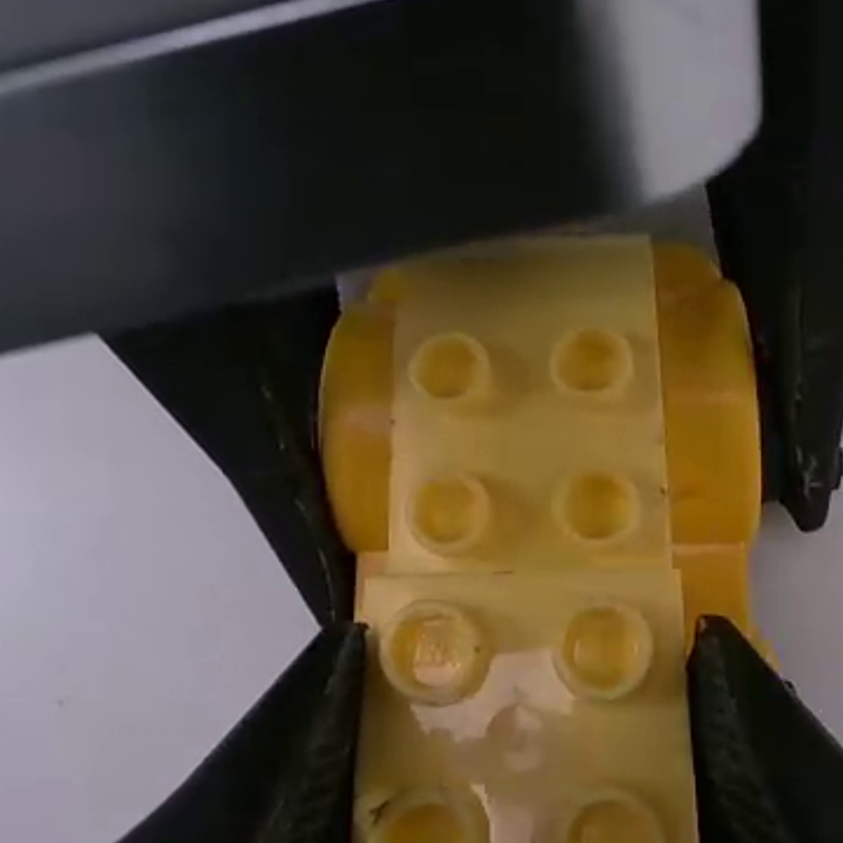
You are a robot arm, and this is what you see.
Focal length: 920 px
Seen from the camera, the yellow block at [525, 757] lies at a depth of 85 mm.
